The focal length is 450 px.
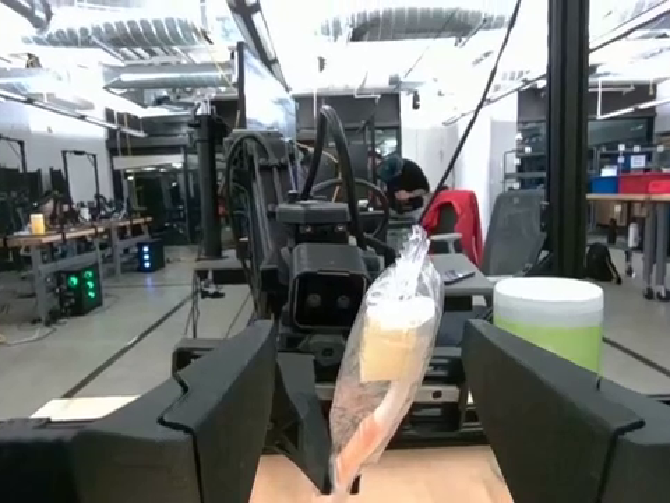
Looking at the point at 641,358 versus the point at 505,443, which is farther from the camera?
the point at 641,358

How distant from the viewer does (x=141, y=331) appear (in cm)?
400.0

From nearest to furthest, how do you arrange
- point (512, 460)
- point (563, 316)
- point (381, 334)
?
point (512, 460) → point (381, 334) → point (563, 316)

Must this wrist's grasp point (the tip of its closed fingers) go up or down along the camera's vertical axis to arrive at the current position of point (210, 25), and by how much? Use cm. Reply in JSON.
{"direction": "up", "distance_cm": 218.2}

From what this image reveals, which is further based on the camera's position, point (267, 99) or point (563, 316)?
point (267, 99)

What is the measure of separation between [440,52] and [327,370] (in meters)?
6.097

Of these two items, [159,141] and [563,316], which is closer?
[563,316]

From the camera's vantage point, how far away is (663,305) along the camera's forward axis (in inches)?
170.09

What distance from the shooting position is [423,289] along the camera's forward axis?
10.7 centimetres

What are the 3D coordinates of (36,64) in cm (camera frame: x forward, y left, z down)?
(510.8, 343.6, -214.6)

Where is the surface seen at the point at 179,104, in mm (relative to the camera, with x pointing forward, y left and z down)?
(5968, 2073, -1956)

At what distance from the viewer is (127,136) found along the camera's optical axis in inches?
235.30

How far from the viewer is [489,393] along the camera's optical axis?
0.092 m

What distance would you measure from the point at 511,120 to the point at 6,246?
5.678 m

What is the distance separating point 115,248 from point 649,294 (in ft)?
19.979

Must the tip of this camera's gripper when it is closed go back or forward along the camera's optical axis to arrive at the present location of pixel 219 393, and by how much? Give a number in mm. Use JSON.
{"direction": "back", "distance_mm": 41}

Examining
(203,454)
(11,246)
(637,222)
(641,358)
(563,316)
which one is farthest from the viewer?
(637,222)

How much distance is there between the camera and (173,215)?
20.138ft

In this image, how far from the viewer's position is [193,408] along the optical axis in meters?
0.063

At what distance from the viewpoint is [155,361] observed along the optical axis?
3.304 m

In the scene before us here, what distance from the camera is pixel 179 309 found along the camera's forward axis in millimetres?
4715

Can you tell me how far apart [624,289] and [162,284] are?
5.424 metres

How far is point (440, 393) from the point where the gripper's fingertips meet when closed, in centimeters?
20.6

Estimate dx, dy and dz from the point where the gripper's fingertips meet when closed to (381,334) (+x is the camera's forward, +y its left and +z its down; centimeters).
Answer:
(0.0, -0.3, 0.0)

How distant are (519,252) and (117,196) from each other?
5.403 m

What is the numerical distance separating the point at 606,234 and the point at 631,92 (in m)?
1.750

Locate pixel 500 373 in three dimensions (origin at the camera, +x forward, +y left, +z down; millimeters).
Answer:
(87, -32, 23)
